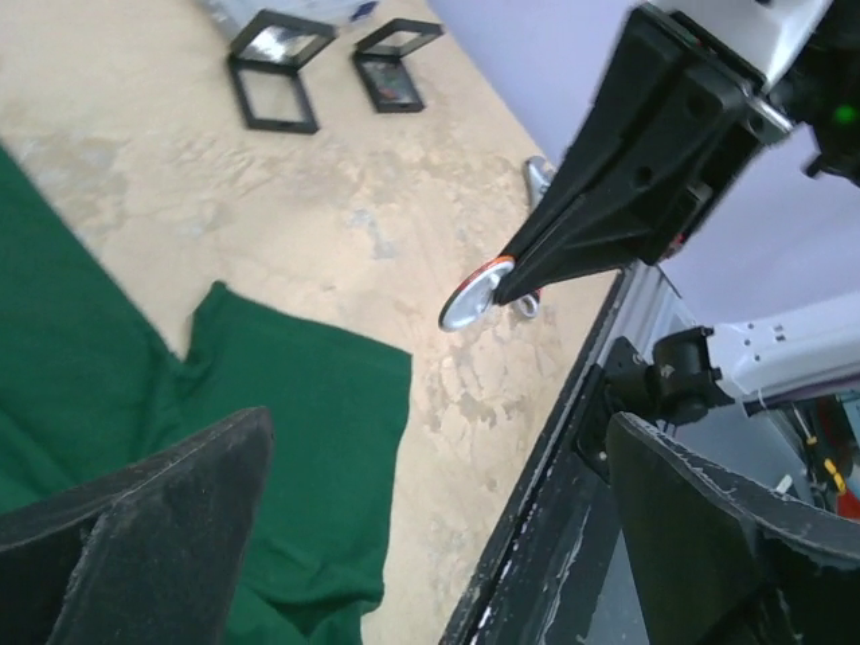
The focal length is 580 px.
### From the tips of the fingers, how far forward along the approach axis is the garment at pixel (42, 393)?
4.5 inches.

### sideways move needed to align with the garment at pixel (42, 393)?
Left by 9.5 inches.

